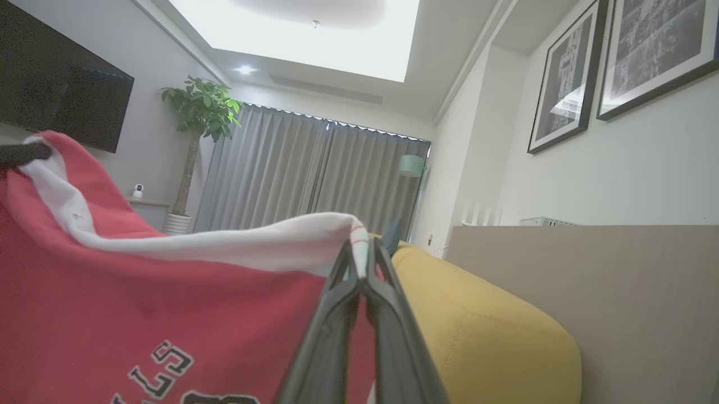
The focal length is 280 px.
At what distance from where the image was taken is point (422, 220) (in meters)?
3.106

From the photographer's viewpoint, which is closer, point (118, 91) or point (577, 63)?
point (577, 63)

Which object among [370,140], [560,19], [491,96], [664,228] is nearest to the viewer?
[664,228]

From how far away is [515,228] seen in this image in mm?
1000

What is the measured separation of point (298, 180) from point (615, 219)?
3.565 m

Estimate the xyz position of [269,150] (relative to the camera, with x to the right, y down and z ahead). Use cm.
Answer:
(-129.7, -106.6, 397.2)

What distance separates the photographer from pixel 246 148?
398.2 cm

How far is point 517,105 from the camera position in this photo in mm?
1857

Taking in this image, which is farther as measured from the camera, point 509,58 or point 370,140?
point 370,140

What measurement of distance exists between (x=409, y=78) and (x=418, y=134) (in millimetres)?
993

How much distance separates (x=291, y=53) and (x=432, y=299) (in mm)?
3212

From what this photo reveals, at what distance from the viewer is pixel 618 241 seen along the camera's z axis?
1.815 feet

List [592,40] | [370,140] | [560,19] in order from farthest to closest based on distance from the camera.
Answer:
[370,140] → [560,19] → [592,40]

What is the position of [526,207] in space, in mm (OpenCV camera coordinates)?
(887, -90, 1468)

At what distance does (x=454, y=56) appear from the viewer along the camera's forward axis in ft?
8.114

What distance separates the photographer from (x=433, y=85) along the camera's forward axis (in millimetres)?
2993

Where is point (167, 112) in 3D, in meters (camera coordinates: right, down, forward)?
(-2.121, -1.239, 2.993)

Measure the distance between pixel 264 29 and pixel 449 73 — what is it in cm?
188.4

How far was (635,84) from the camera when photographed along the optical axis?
34.16 inches

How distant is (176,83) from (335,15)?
197.0 centimetres

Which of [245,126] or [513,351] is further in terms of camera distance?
[245,126]

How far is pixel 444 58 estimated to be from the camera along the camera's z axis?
8.319 feet

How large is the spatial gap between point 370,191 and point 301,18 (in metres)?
2.125
